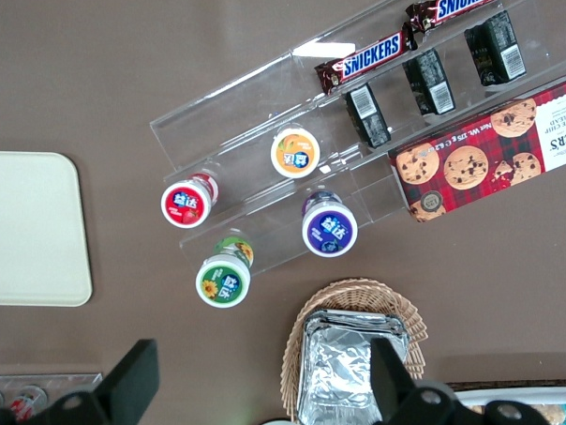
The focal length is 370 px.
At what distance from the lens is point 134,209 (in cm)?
59.7

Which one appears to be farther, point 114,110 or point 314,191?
point 114,110

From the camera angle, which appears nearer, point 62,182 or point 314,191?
point 314,191

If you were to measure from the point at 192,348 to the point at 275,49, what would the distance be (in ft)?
1.667

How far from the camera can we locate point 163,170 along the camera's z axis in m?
0.581

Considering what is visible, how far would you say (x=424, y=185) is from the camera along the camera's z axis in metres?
0.413

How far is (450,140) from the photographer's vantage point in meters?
0.400

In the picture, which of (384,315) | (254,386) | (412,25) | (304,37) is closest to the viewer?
(412,25)

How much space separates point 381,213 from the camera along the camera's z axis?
538 mm

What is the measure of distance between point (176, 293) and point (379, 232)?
35.1 centimetres

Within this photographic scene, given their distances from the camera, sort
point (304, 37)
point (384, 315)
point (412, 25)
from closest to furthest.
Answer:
point (412, 25)
point (304, 37)
point (384, 315)

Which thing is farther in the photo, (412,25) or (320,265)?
(320,265)

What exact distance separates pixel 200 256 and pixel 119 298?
17.0 centimetres

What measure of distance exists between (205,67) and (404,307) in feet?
1.576

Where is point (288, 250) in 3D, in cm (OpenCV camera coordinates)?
(0.8, 5.6, 55.8)

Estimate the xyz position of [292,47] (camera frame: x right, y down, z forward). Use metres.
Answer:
(0.014, -0.235, 0.531)

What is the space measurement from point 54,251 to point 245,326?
1.095 feet

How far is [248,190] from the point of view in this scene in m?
0.579

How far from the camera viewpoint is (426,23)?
0.432 metres

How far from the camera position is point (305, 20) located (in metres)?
0.525

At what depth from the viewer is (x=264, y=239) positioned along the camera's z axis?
564mm

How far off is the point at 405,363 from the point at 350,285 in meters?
0.156

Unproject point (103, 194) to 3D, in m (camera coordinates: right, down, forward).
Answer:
(-0.282, -0.028, 0.594)
